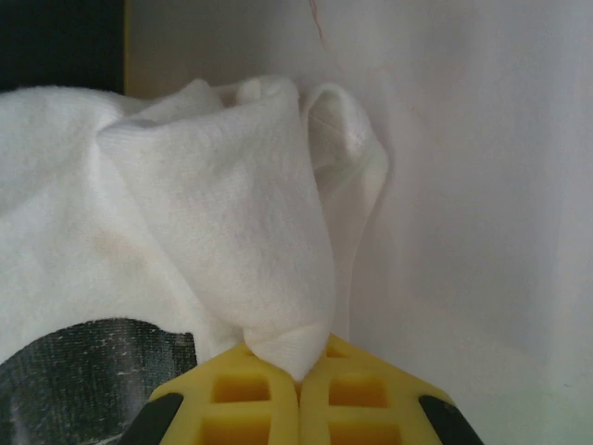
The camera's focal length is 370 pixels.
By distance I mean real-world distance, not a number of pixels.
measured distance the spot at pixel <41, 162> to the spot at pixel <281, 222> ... 5.4 centimetres
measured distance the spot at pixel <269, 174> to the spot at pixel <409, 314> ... 12.7 centimetres
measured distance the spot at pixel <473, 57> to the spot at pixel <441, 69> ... 1.8 centimetres
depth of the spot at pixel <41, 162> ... 7.7 centimetres
